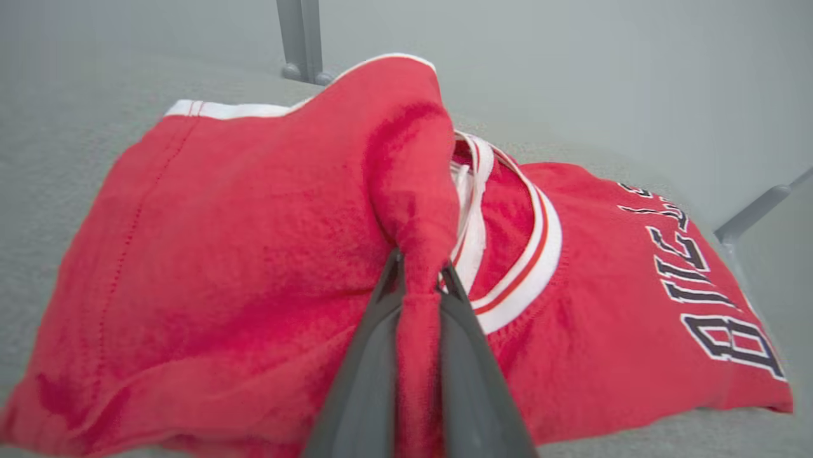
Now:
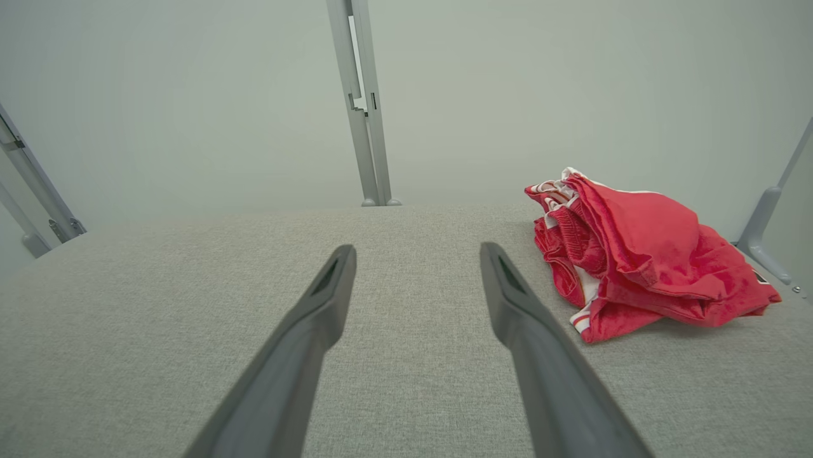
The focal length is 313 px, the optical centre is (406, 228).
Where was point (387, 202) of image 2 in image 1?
[316, 76]
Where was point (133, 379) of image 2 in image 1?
out of view
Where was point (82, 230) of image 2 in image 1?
out of view
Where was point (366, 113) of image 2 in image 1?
out of view
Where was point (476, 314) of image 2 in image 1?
hidden
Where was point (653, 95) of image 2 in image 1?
[717, 15]
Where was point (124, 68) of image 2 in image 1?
out of view
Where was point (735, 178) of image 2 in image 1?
[751, 163]
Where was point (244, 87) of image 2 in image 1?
out of view
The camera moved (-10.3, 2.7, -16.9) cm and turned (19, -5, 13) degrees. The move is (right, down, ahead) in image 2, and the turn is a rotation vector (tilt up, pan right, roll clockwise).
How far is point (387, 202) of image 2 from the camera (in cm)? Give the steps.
In image 1: (316, 76)
Lens distortion: small
Corrected for the turn = (316, 76) rotated by (-19, 5, -13) degrees = (334, 209)
Parallax in x = 334 − 387 = -53 px
Pixels from centre = 334 − 406 = -72 px
Depth = (focal length × move right − pixels from centre × move ahead) ÷ parallax = (313 × (-10.3) − (-72) × (-16.9)) ÷ (-53) = (-3223.9 − 1216.8) ÷ (-53) = -4440.7 ÷ (-53) = 83.8 cm
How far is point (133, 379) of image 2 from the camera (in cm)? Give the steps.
In image 1: out of view, so can't triangulate
Depth by eye ≈ 26.8 cm
